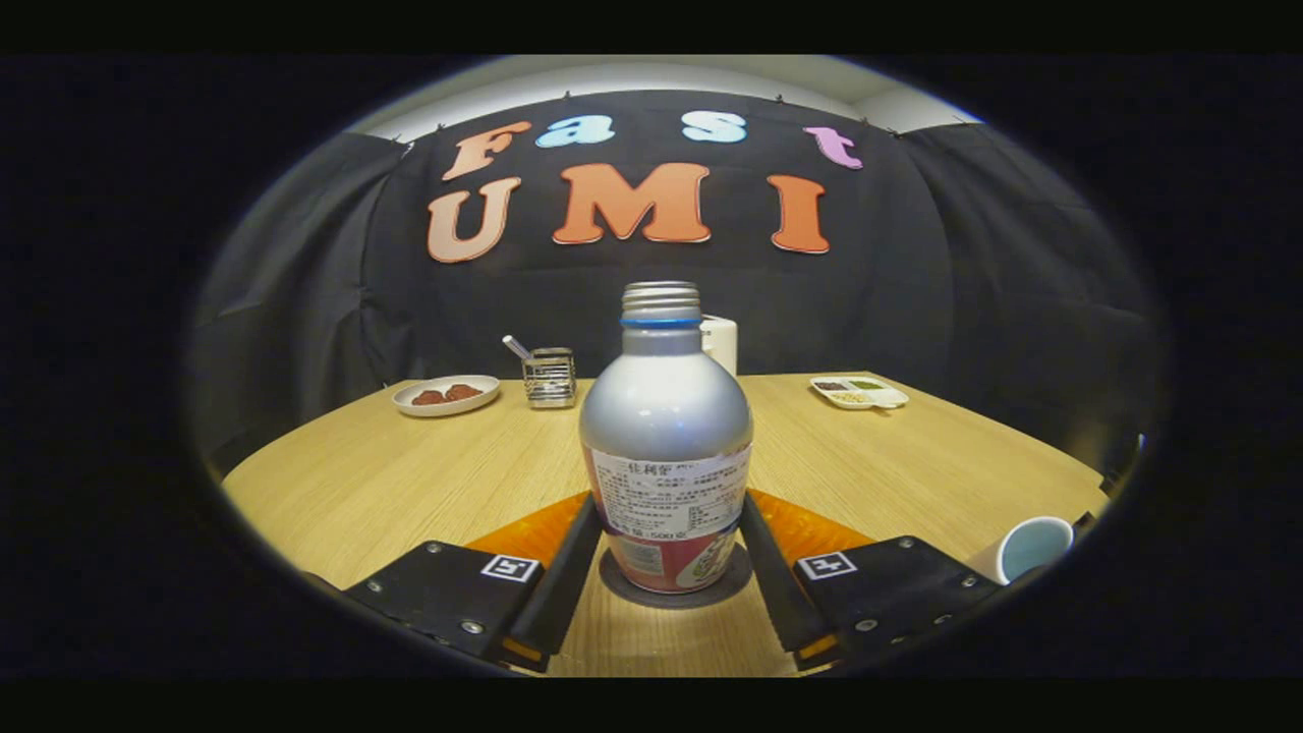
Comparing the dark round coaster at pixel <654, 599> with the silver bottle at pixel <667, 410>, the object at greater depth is the dark round coaster.
